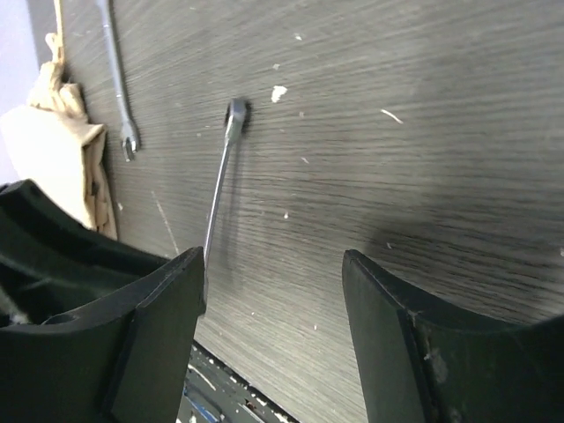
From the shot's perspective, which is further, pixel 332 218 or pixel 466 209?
pixel 332 218

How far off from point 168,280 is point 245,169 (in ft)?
0.364

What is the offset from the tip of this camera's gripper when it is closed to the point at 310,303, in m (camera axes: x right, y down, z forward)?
(0.020, 0.029, 0.034)

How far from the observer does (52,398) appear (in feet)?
0.182

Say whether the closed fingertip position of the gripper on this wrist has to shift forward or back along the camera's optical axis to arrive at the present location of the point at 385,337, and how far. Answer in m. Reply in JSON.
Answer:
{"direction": "back", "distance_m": 0.059}

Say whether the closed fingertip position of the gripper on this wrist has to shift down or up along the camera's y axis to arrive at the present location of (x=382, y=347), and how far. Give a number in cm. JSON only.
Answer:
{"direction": "down", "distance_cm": 1.8}

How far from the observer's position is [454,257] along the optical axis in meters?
0.123

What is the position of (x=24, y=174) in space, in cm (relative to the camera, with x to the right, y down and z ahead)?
(-36.7, -6.0, 49.7)

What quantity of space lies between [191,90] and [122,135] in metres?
0.130

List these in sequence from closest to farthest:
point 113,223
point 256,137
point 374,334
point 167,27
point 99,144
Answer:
point 374,334, point 256,137, point 167,27, point 99,144, point 113,223

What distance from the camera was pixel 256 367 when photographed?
233 mm

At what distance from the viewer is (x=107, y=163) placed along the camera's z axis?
389mm

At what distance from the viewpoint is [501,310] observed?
115mm

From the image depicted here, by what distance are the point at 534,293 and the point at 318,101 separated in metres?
0.109

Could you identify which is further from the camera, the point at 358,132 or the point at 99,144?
the point at 99,144

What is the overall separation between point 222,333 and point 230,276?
2.11 inches

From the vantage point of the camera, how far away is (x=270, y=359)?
220 mm

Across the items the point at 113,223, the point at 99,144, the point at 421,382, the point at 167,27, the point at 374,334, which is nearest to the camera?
the point at 421,382

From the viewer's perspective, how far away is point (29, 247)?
167 mm

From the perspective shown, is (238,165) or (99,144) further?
(99,144)

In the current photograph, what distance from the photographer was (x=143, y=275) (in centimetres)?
21.2

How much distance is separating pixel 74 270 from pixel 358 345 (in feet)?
0.475

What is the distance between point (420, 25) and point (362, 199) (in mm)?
67

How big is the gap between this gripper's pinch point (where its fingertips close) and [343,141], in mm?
59

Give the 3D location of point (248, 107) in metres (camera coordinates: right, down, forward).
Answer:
(-0.016, -0.061, 0.193)

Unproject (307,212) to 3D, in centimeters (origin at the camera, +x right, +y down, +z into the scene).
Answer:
(1.5, -0.1, 17.3)

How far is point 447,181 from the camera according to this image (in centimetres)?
12.1
